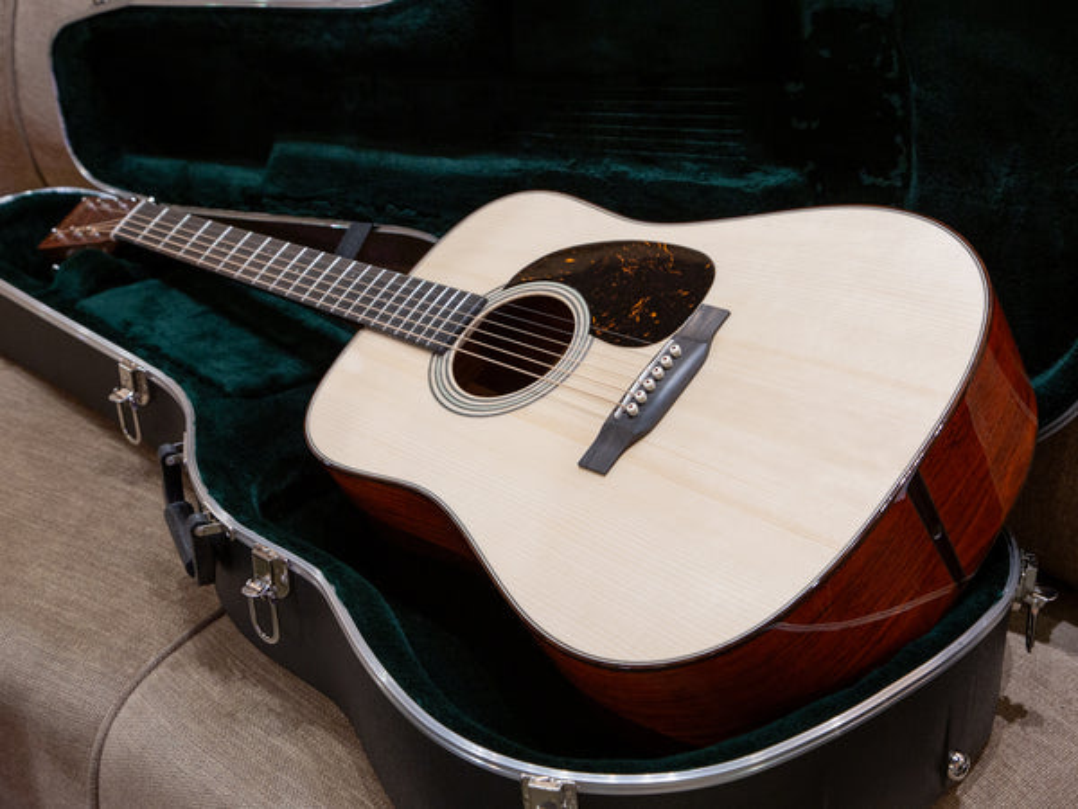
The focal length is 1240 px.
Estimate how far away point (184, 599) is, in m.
1.172
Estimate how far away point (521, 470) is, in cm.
94.7
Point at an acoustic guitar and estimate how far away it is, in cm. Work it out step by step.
Position in the image: (669, 430)
Edges: (51, 243), (1007, 509)
Apparent span = √((1007 − 51)² + (509 − 243)²) = 992 px
Physical span ≈ 72.8 cm
Depth = focal length × physical span / apparent span = 1240 × 72.8 / 992 = 91.0 cm
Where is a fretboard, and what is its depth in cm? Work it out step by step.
Position in the image: (308, 277)
Edges: (124, 220), (466, 324)
Apparent span = √((466 − 124)² + (324 − 220)²) = 357 px
Physical span ≈ 35.6 cm
Depth = focal length × physical span / apparent span = 1240 × 35.6 / 357 = 123.7 cm
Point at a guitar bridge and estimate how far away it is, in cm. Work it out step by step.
Position in the image: (654, 389)
Edges: (590, 470), (719, 310)
Apparent span = √((719 − 590)² + (470 − 310)²) = 206 px
Physical span ≈ 15.5 cm
Depth = focal length × physical span / apparent span = 1240 × 15.5 / 206 = 93.3 cm
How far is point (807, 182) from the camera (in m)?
1.168
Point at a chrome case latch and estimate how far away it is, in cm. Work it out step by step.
Position in the image: (1032, 595)
Edges: (1032, 554), (1032, 649)
Apparent span = 649 − 554 = 95 px
Physical span ≈ 7.2 cm
Depth = focal length × physical span / apparent span = 1240 × 7.2 / 95 = 94.0 cm
